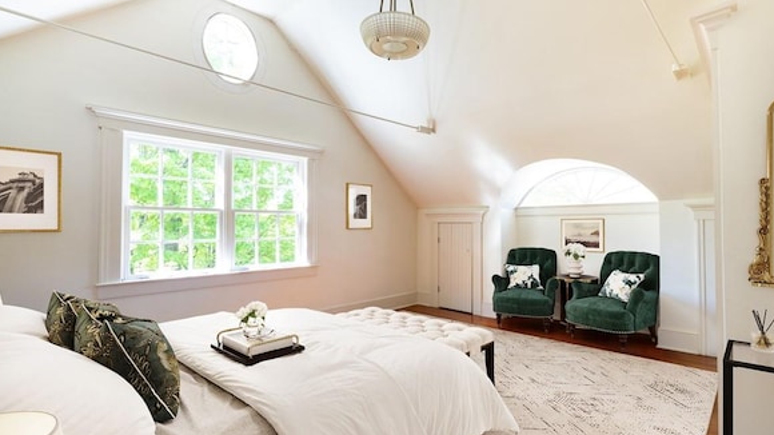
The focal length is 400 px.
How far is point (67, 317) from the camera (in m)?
1.712
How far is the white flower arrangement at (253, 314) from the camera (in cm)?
212.0
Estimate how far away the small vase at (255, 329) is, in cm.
210.5
